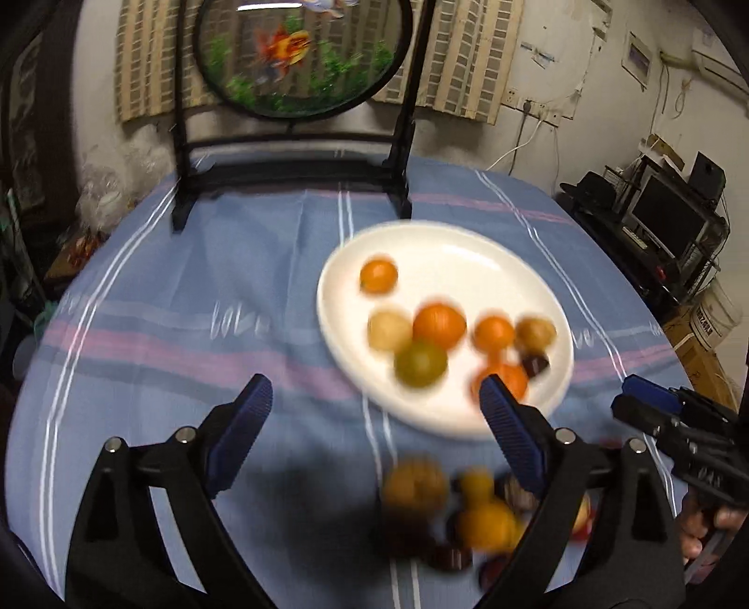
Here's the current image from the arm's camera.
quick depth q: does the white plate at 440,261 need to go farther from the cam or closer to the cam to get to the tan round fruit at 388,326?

Closer

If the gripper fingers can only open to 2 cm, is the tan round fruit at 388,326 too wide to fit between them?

Yes

